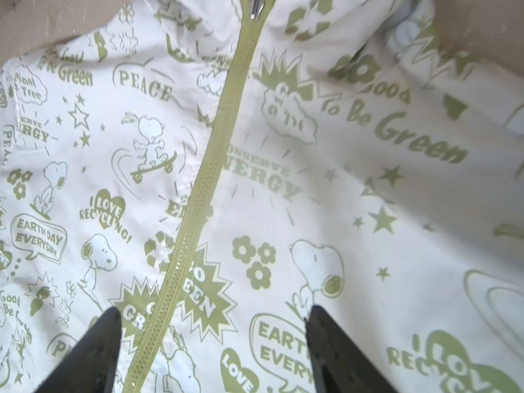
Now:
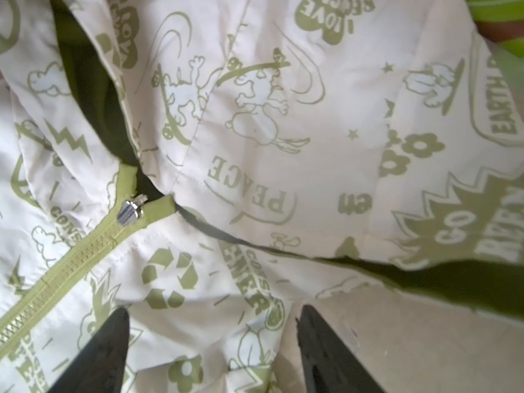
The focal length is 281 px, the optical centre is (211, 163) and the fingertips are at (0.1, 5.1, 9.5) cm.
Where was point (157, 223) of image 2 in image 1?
out of view
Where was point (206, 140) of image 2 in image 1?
out of view
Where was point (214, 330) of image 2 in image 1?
[367, 22]
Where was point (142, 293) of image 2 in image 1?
[290, 39]
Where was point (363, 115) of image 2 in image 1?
out of view
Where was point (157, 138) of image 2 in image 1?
out of view
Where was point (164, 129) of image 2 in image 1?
out of view
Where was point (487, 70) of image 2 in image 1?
out of view
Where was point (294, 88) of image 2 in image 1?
out of view
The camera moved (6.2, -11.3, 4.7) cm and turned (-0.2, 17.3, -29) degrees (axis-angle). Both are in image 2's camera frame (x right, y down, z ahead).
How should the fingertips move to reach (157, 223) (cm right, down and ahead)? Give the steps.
Same point in image 1: out of view, so can't triangulate
Depth ≈ 15.2 cm
Right of the camera = (x − centre x) × depth ÷ focal length = (157 − 211) × 15.2 ÷ 281 = -2.9 cm
Down from the camera = (y − centre y) × depth ÷ focal length = (223 − 163) × 15.2 ÷ 281 = 3.2 cm
From the fingertips = (right, down, depth) − fingertips = (-2.9, 3.2, 15.2) − (0.1, 5.1, 9.5) = (-3.0, -1.9, 5.7) cm
Between the fingers? no
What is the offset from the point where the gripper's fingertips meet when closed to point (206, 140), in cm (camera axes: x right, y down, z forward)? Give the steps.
Same point in image 1: out of view, so can't triangulate
Depth ≈ 15.4 cm
Right of the camera = (x − centre x) × depth ÷ focal length = (206 − 211) × 15.4 ÷ 281 = -0.3 cm
Down from the camera = (y − centre y) × depth ÷ focal length = (140 − 163) × 15.4 ÷ 281 = -1.3 cm
From the fingertips = (right, down, depth) − fingertips = (-0.3, -1.3, 15.4) − (0.1, 5.1, 9.5) = (-0.4, -6.4, 5.9) cm
Between the fingers? no
